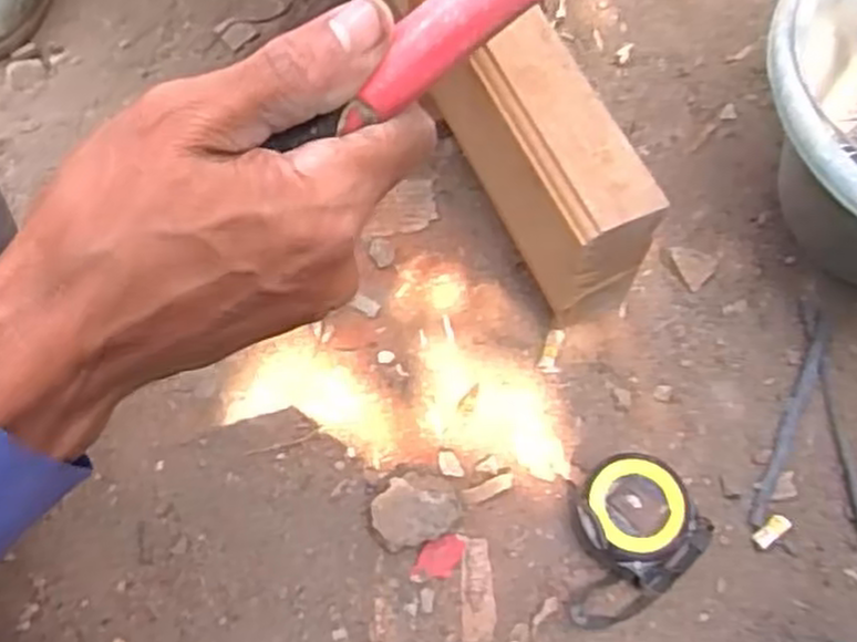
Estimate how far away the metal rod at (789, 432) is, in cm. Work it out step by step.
Endpoints: (825, 317), (752, 529)
Physical span ≈ 15.3 cm
Span in pixels = √((825 - 752)² + (529 - 317)²) = 224 px
Focal length ≈ 840 px
Distance from the camera = focal length × physical span / span in pixels = 840 × 15.3 / 224 = 57.4 cm
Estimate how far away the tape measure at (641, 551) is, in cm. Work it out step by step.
Endpoints: (624, 452), (622, 621)
Physical span ≈ 10.8 cm
Span in pixels = √((624 - 622)² + (621 - 452)²) = 169 px
Distance from the camera = focal length × physical span / span in pixels = 840 × 10.8 / 169 = 53.7 cm
